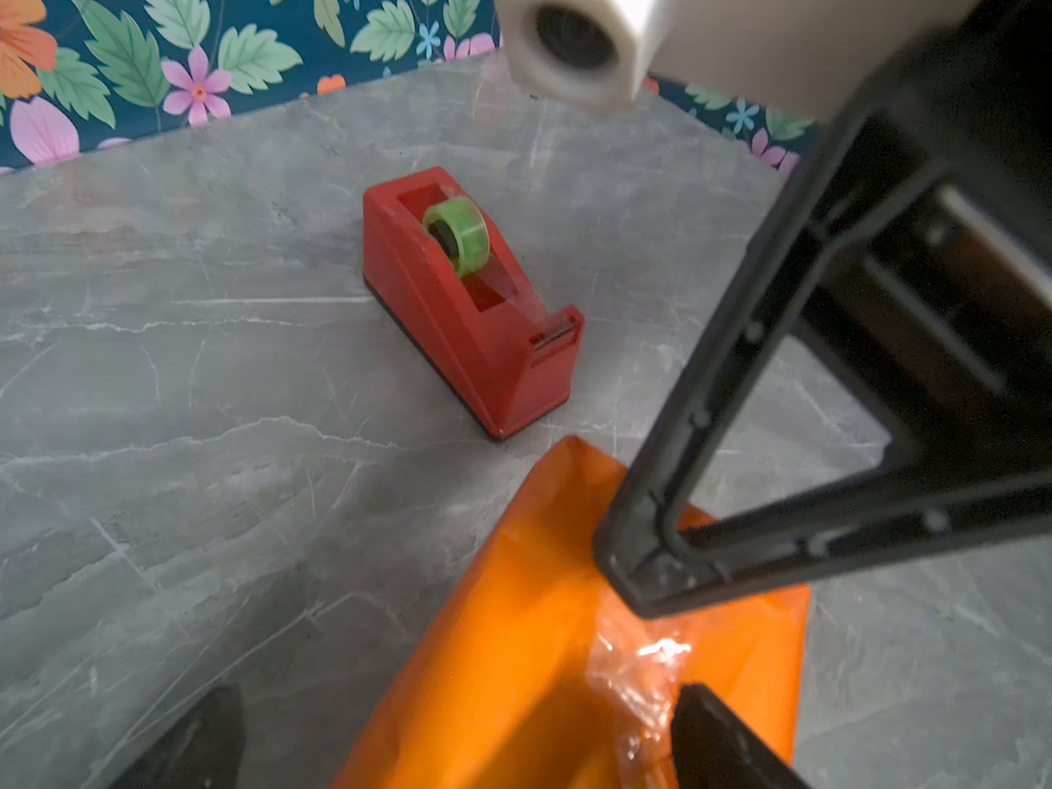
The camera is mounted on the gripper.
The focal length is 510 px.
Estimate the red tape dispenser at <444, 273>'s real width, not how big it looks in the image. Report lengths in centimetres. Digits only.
7.6
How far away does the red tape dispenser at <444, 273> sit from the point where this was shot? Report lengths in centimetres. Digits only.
28.1
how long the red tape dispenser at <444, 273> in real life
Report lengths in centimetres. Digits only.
16.4
